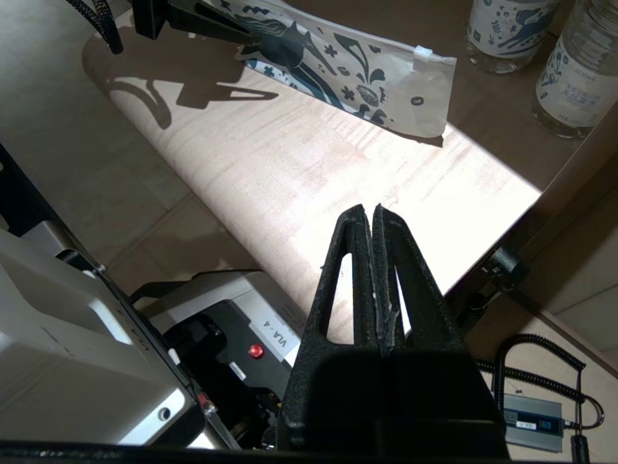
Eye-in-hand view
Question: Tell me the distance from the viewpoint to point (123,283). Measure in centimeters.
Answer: ~129.7 cm.

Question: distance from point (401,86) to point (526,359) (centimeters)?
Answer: ~93.9 cm.

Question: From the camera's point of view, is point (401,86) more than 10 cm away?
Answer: Yes.

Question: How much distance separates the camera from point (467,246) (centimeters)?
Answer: ~33.3 cm.

